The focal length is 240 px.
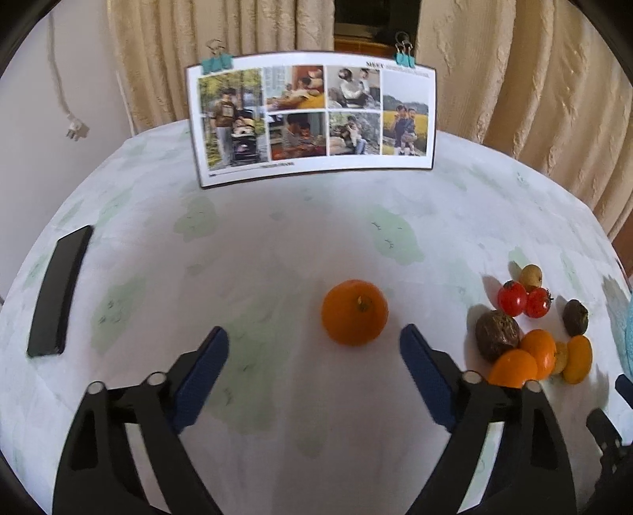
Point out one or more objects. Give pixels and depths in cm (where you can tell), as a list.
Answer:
- small round orange mandarin (355, 312): 12.5 cm
- pale blue lattice basket (628, 336)

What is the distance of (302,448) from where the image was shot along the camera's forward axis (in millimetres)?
103

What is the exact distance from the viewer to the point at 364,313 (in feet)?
0.41

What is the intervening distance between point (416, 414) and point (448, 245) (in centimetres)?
15.0

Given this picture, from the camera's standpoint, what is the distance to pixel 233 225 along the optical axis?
0.21 m

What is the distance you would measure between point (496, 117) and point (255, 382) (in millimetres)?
794

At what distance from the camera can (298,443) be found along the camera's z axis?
0.344 feet

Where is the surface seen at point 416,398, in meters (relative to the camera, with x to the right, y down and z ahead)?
(0.062, 0.082, 0.120)

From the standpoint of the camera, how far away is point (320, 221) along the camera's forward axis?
21.3cm

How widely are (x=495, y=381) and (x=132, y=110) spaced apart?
950mm

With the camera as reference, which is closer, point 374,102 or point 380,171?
point 374,102

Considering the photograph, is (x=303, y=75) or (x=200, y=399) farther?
(x=303, y=75)

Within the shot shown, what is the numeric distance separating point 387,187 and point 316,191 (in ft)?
0.26

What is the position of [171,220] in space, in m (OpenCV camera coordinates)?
(-0.144, -0.041, 0.213)

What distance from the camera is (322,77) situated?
0.664ft

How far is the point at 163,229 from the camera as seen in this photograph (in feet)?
0.67

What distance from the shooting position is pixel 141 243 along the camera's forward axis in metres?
0.19

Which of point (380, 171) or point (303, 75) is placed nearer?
point (303, 75)
